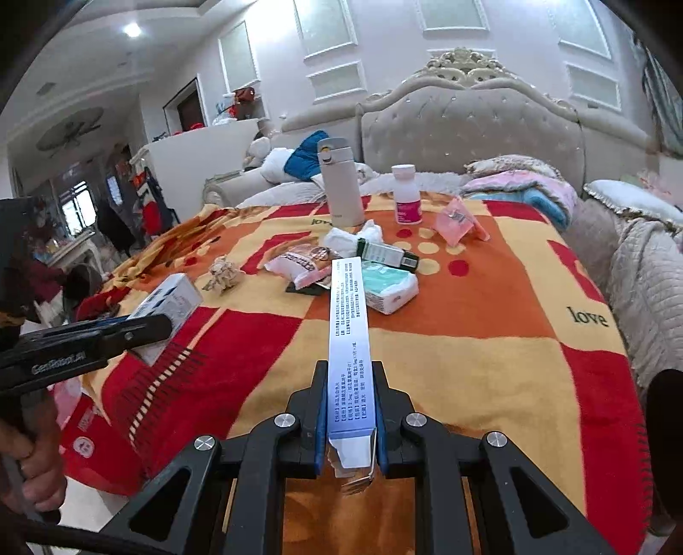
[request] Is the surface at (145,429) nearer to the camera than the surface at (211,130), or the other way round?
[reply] surface at (145,429)
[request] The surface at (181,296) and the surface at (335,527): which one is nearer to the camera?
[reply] surface at (335,527)
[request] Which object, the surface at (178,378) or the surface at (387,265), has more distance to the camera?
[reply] surface at (387,265)
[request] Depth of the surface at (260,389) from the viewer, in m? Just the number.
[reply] 0.205
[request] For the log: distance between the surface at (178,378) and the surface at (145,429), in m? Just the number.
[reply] 0.069
